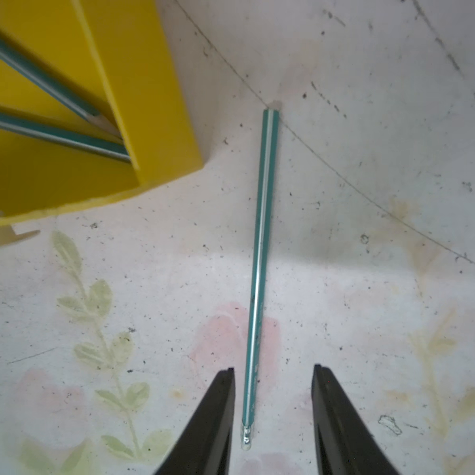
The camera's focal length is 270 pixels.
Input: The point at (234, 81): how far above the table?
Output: Its height is 0 millimeters.
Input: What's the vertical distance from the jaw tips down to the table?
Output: The tips are 55 millimeters up.
